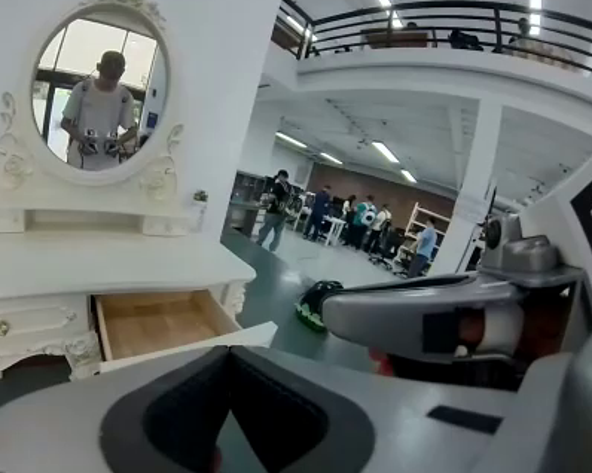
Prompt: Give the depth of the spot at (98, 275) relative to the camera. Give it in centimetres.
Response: approx. 37.0 cm

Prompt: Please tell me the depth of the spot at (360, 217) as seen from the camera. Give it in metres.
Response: approx. 6.151 m

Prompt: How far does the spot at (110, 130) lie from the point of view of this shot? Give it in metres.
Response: approx. 0.545 m

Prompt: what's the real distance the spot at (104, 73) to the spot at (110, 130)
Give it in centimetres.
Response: approx. 20.2 cm

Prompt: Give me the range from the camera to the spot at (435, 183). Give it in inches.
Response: approx. 242.0 in

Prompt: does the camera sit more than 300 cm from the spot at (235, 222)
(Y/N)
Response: Y

